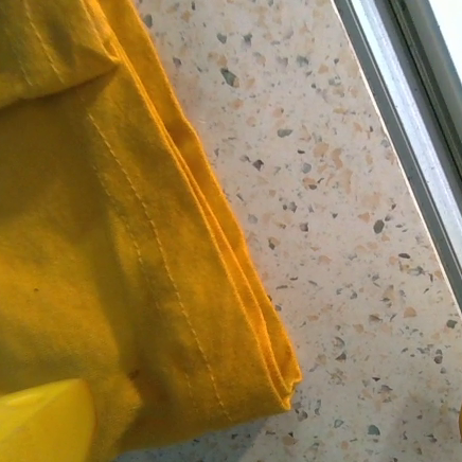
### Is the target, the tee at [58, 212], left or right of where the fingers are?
left

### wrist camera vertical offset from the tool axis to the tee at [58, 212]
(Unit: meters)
up 0.033 m

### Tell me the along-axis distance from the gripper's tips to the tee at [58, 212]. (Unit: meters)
0.033 m

